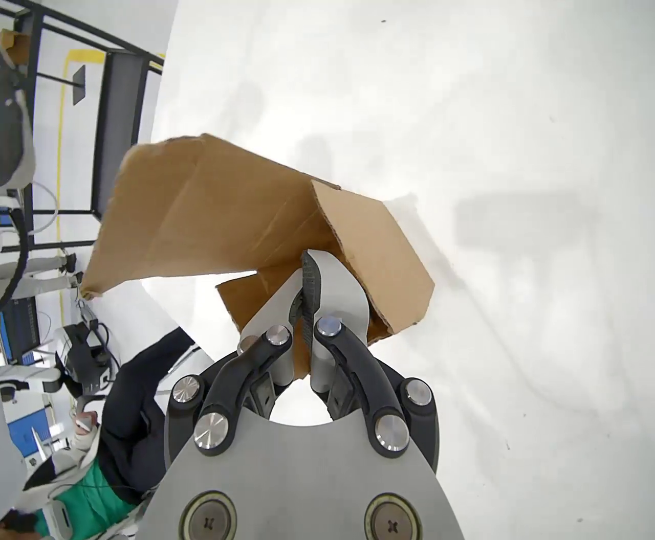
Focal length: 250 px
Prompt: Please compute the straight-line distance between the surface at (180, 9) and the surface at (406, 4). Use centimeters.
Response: 27.7 cm

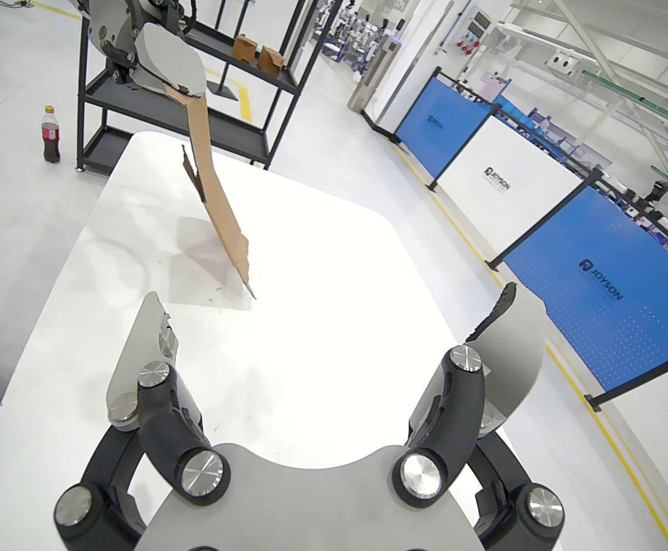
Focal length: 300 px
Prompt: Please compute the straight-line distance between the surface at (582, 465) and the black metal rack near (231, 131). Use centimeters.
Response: 264.2 cm

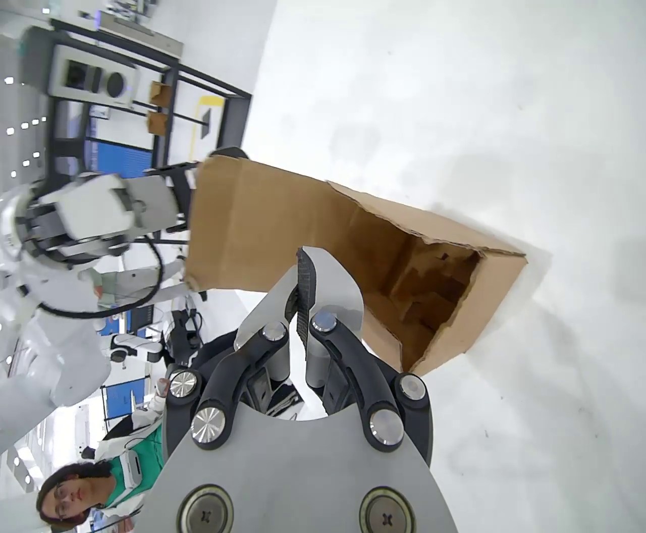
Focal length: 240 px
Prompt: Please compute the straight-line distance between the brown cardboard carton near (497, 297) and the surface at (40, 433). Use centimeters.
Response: 582.4 cm

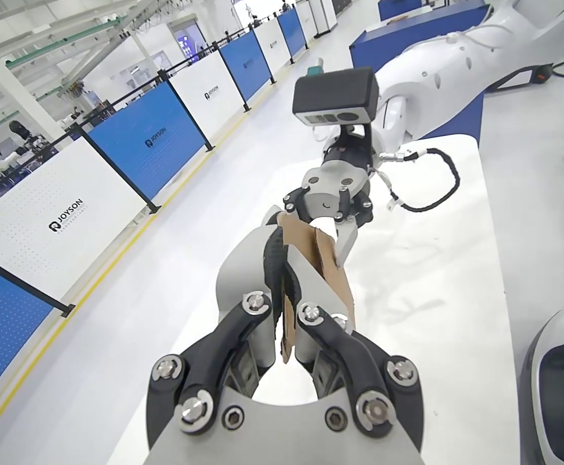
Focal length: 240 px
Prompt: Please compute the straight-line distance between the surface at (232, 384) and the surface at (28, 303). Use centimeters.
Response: 308.1 cm

